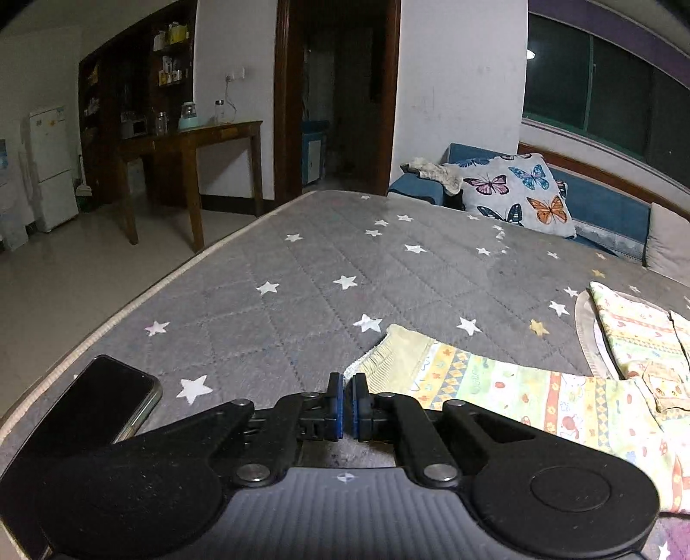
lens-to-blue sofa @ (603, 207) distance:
4.5ft
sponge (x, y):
no sponge visible
